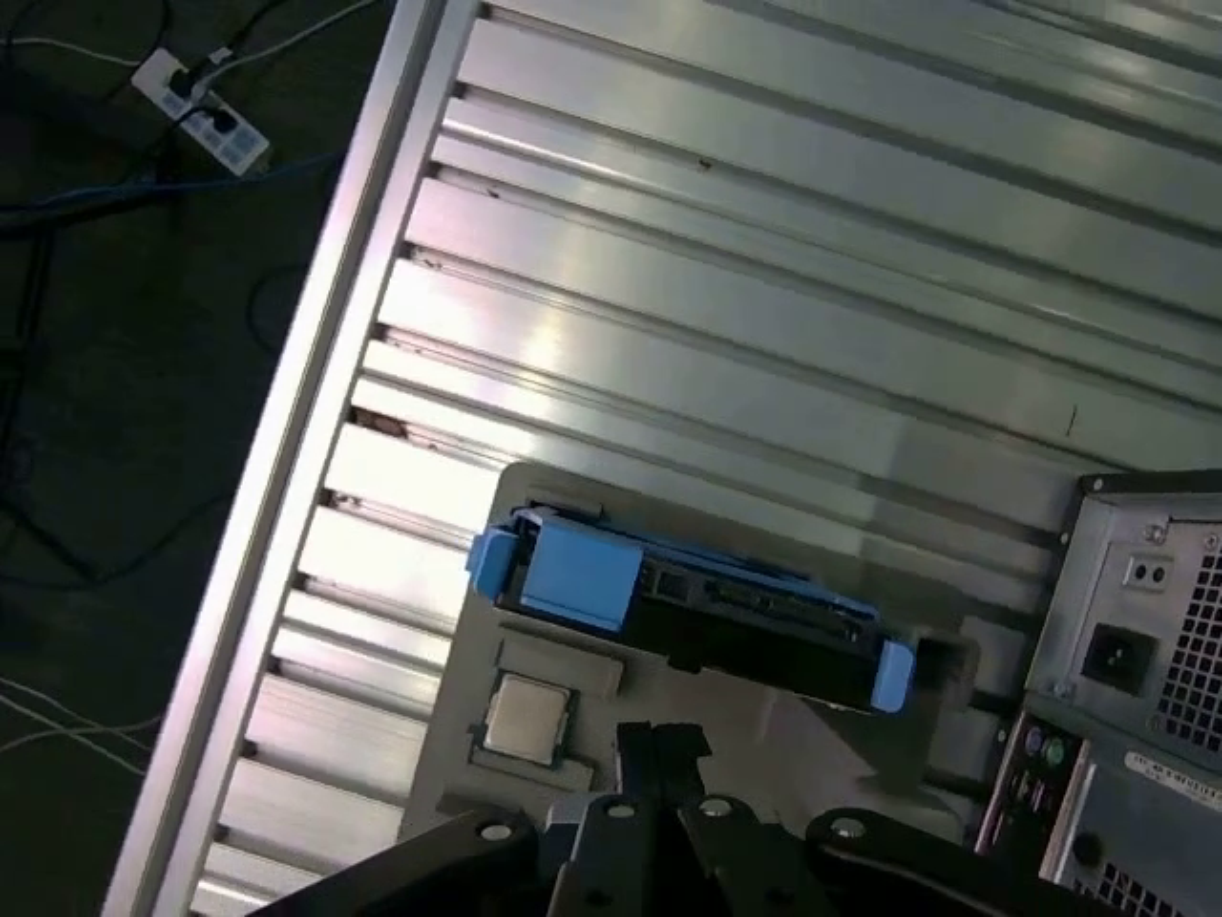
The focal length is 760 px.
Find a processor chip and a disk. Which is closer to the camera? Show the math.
Processor chip: pixel (526, 717), depth ≈ 32.7 cm
Disk: pixel (736, 608), depth ≈ 19.2 cm
Depths: 19.2 < 32.7
Answer: disk
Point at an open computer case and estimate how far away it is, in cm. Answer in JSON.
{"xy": [1146, 633], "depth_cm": 29.6}
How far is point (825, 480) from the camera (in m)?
0.351
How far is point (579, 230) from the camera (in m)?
0.353
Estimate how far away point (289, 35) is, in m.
1.201
